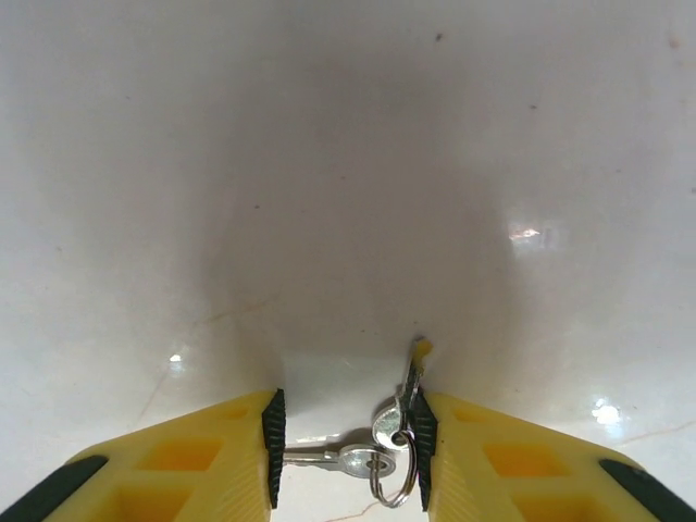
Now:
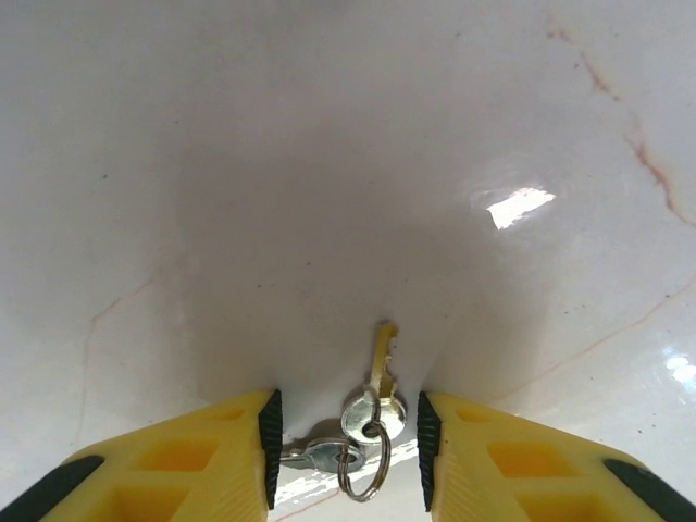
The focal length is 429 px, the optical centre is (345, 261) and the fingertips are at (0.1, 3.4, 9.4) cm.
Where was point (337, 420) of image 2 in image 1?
[369, 428]
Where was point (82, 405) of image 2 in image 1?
[144, 408]
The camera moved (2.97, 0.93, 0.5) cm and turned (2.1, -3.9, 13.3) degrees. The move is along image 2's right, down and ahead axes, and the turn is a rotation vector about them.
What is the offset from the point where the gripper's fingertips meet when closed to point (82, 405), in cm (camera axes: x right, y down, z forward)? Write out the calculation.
In image 1: (144, 408)
Lens distortion: small
Corrected for the turn = (144, 408) rotated by (-2.1, 3.9, -13.3) degrees = (216, 460)
Parallax in x = 216 - 82 = 134 px
Pixels from centre = 216 - 345 = -129 px
Depth = (focal length * move right - pixels from centre * move ahead) / parallax = (429 * 2.97 - (-129) * 0.5) / 134 = (1274.13 - (-64.5)) / 134 = 1338.63 / 134 = 10.0 cm
Right of the camera = (x - centre x) * depth / focal length = (82 - 345) * 10.0 / 429 = -6.1 cm
Down from the camera = (y - centre y) * depth / focal length = (405 - 261) * 10.0 / 429 = 3.4 cm
From the fingertips = (right, down, depth) - fingertips = (-6.1, 3.4, 10.0) - (0.1, 3.4, 9.4) = (-6.2, 0.0, 0.6) cm
Between the fingers? no
